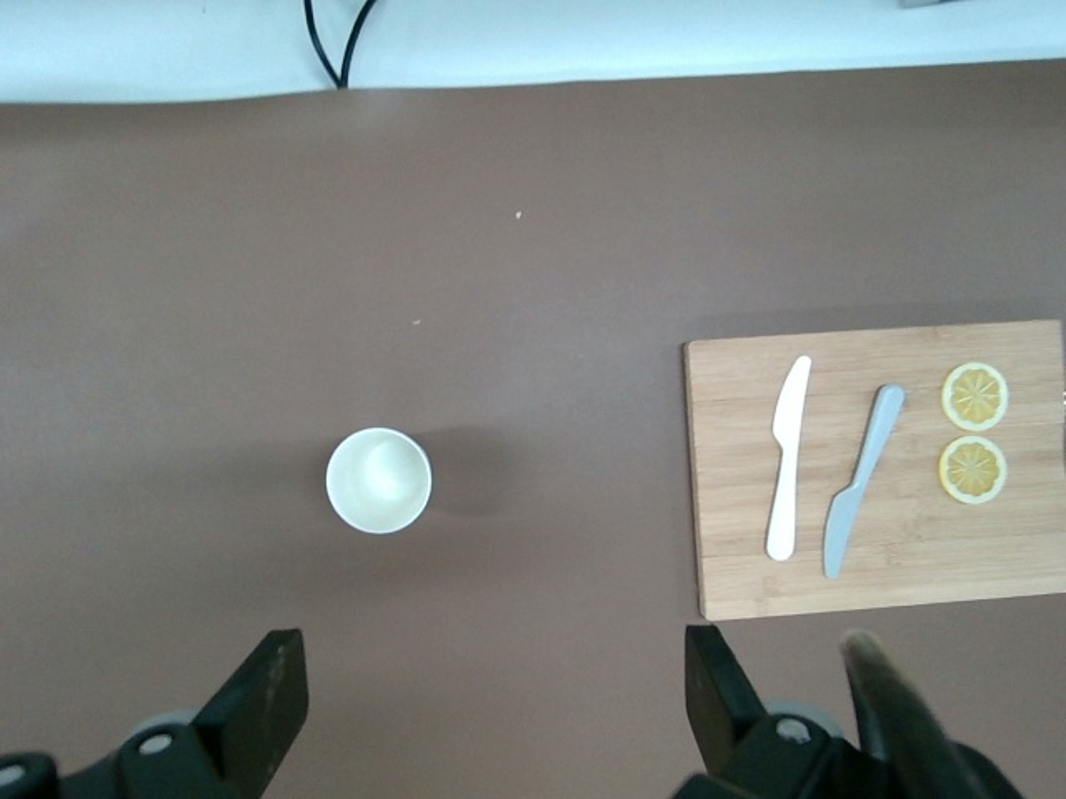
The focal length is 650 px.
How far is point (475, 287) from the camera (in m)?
0.552
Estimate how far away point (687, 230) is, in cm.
55.8
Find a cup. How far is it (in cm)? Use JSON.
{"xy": [378, 475], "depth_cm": 54.5}
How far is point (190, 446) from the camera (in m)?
0.543
